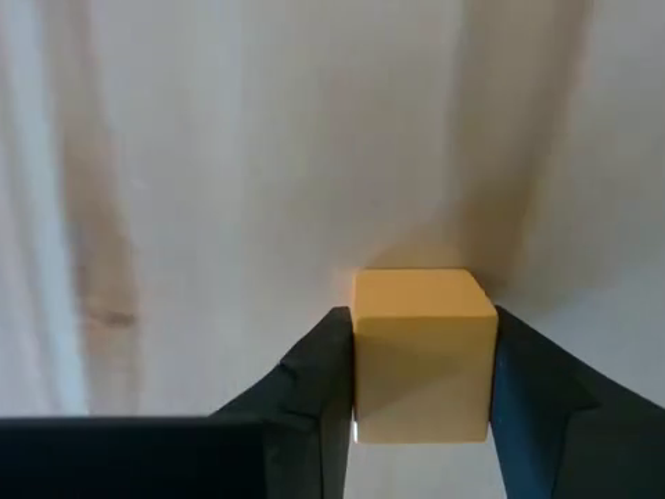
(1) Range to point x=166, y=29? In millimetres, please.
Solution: Looks like 99mm.
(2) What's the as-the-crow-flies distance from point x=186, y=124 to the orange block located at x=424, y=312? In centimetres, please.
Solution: About 6.7cm, straight-line.
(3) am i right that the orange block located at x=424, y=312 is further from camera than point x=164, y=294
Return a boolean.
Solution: False
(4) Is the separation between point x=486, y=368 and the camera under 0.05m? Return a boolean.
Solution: False
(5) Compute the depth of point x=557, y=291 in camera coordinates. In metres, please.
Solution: Point x=557, y=291 sits about 0.107m away.
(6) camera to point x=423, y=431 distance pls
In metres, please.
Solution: Close to 0.089m.
